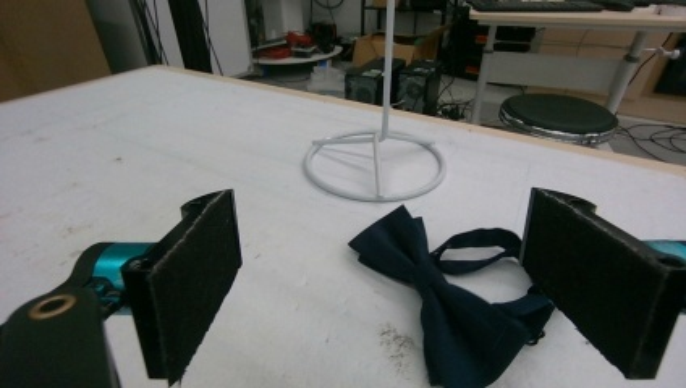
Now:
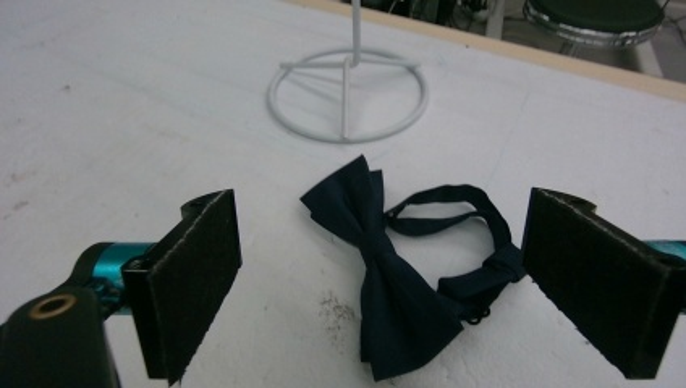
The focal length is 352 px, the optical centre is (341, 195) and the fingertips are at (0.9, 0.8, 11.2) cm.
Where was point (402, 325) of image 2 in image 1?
[466, 344]
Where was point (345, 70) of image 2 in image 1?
[375, 143]
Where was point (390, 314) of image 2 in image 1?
[454, 334]
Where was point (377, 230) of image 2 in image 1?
[428, 263]
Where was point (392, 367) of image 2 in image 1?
[463, 384]
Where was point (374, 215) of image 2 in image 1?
[423, 251]
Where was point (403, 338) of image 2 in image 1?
[470, 356]
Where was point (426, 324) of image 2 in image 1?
[491, 337]
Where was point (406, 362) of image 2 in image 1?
[477, 380]
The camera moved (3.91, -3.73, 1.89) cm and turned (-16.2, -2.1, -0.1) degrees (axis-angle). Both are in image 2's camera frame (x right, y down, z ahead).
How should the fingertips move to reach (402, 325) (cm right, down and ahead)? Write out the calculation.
Match in image 1: (466, 344)
Lens distortion: small
Without the rotation = (466, 344) rotated by (16.2, 2.1, 0.1) degrees = (471, 238)
Parallax in y = 238 − 325 = -87 px
Pixels from centre = 238 − 195 = 43 px
Depth = (focal length × move down − pixels from centre × move ahead) / parallax = (352 × (-3.73) − 43 × 1.89) / (-87) = (-1312.96 − 81.27) / (-87) = -1394.23 / (-87) = 16.0 cm
Right of the camera = (x − centre x) × depth / focal length = (402 − 341) × 16.0 / 352 = 2.8 cm
Down from the camera = (y − centre y) × depth / focal length = (325 − 195) × 16.0 / 352 = 5.9 cm
From the fingertips = (right, down, depth) − fingertips = (2.8, 5.9, 16.0) − (0.9, 0.8, 11.2) = (1.9, 5.1, 4.8) cm
Between the fingers? no
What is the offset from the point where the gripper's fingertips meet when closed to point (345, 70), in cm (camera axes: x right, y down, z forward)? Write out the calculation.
Match in image 1: (375, 143)
Lens distortion: small
Without the rotation = (375, 143) rotated by (16.2, 2.1, 0.1) degrees = (392, 33)
Parallax in x = 392 − 345 = 47 px
Pixels from centre = 392 − 341 = 51 px
Depth = (focal length × move right − pixels from centre × move ahead) / parallax = (352 × 3.91 − 51 × 1.89) / 47 = (1376.32 − 96.39) / 47 = 1279.93 / 47 = 27.2 cm
Right of the camera = (x − centre x) × depth / focal length = (345 − 341) × 27.2 / 352 = 0.3 cm
Down from the camera = (y − centre y) × depth / focal length = (70 − 195) × 27.2 / 352 = -9.7 cm
From the fingertips = (right, down, depth) − fingertips = (0.3, -9.7, 27.2) − (0.9, 0.8, 11.2) = (-0.6, -10.5, 16.0) cm
Between the fingers? no
